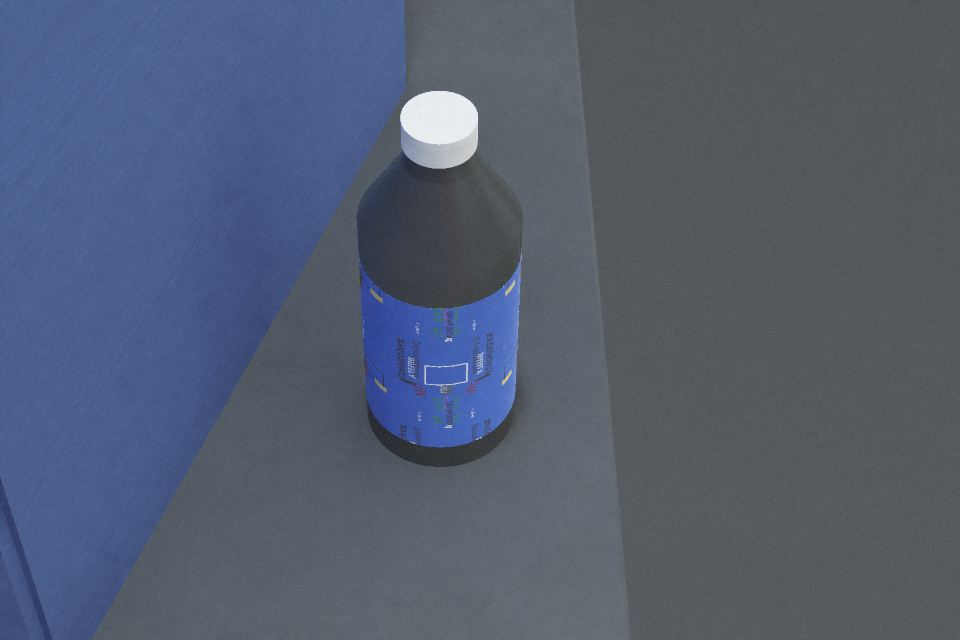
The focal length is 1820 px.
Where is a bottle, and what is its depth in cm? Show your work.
Location: (440, 290)
Endpoints: (360, 279), (519, 279)
Size in the image = 519 - 360 = 159 px
Actual size ≈ 6.6 cm
Distance = focal length * actual size / size in the image = 1820 * 6.6 / 159 = 75.5 cm
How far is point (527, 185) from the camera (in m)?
0.935
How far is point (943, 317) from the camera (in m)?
1.946
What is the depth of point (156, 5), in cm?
65.4
